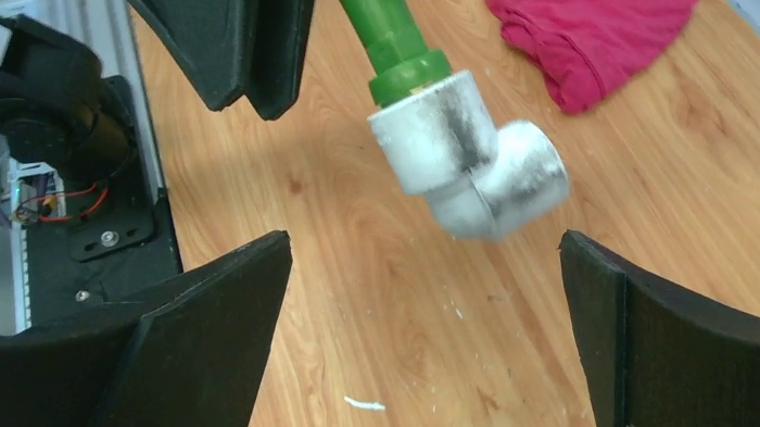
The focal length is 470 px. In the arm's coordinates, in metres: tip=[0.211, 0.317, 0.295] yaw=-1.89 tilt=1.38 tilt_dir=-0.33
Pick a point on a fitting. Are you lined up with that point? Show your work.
Fitting: pixel (470, 163)
Spot straight below the gripper: (409, 368)
Error right in the picture ≈ 0.012 m
Error up in the picture ≈ 0.015 m
Picture right, in the arm's axes = (cos(yaw), sin(yaw)) = (cos(-1.89), sin(-1.89)) = (-0.314, -0.949)
Picture up, in the arm's axes = (-sin(yaw), cos(yaw)) = (0.949, -0.314)
Move = error right * picture right + error up * picture up = 0.012 * (-0.314, -0.949) + 0.015 * (0.949, -0.314) = (0.010, -0.016) m
New position = tip + move = (0.211, 0.317) + (0.010, -0.016) = (0.221, 0.301) m
Distance to move = sqrt(0.010^2 + (-0.016)^2) = 0.019 m
Lined up (within 0.02 m)? 0.019 < 0.02, so yes
